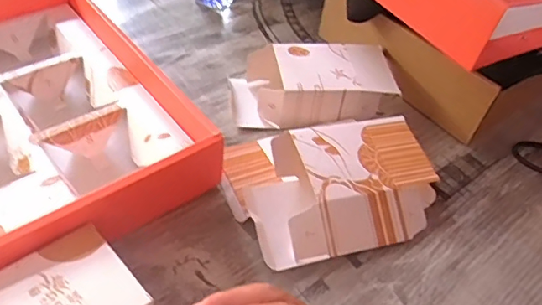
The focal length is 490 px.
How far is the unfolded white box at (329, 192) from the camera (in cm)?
48.5
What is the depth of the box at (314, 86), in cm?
56.8
